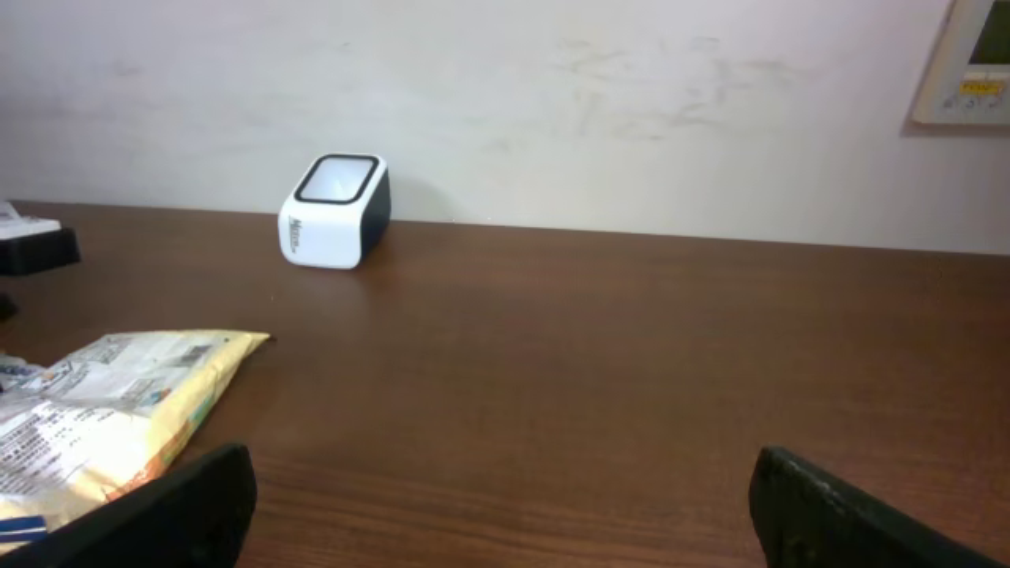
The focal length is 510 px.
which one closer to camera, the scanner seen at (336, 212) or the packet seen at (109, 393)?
The packet
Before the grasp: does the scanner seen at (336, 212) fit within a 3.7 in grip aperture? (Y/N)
N
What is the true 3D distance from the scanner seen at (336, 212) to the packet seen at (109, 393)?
Roughly 255 mm
